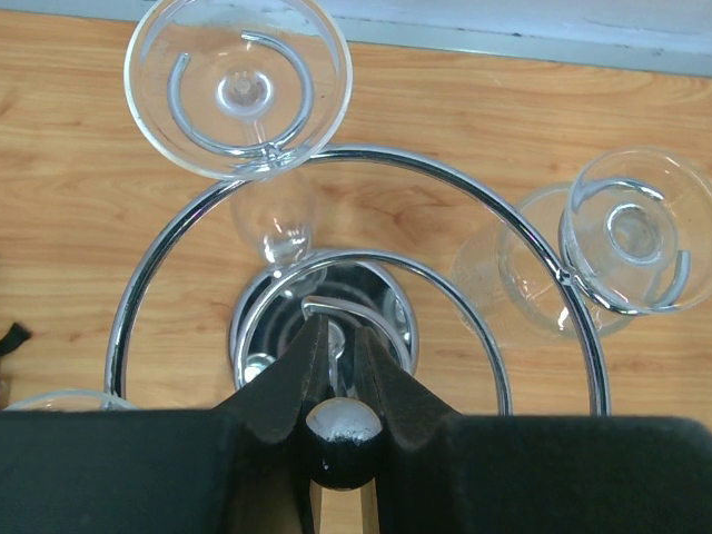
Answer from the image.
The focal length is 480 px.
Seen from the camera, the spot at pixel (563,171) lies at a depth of 41.3 centimeters.
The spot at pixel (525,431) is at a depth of 3.4 centimeters.
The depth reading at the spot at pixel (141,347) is 36.3 centimeters.
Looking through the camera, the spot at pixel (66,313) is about 36.1 centimeters away.
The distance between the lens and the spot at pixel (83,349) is 35.8 centimeters.
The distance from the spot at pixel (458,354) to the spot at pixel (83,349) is 28.9 centimeters.
